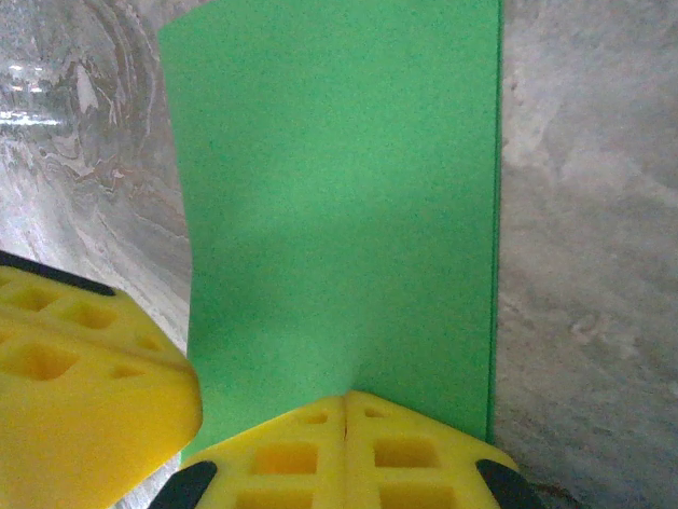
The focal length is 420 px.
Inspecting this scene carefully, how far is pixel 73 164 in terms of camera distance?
0.654 feet

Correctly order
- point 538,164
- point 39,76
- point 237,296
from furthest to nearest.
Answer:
1. point 39,76
2. point 237,296
3. point 538,164

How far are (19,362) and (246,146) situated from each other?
63 millimetres

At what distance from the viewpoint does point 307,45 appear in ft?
0.259

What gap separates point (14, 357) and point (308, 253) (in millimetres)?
58

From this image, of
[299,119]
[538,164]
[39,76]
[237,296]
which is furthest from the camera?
[39,76]

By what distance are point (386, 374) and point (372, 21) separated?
0.064 meters

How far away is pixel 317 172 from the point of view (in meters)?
0.085

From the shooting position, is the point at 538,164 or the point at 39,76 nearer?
the point at 538,164

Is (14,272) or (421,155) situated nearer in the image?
(421,155)

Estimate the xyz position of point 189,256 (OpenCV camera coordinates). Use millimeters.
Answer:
(-48, 1, 135)

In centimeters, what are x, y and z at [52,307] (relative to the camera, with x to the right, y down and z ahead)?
(-6.3, 1.2, 9.2)

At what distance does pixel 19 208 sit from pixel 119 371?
1.047 ft

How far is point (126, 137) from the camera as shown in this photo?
149mm

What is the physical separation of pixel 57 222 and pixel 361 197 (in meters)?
0.244

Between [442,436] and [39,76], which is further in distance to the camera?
[39,76]

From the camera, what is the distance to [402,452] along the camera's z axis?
0.072 meters

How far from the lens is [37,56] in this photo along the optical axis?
201 mm

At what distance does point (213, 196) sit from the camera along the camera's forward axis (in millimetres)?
115

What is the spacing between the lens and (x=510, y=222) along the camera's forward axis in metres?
0.060

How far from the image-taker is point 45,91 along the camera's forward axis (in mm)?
204

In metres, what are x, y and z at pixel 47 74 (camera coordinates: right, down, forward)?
(-0.137, -0.084, 0.197)
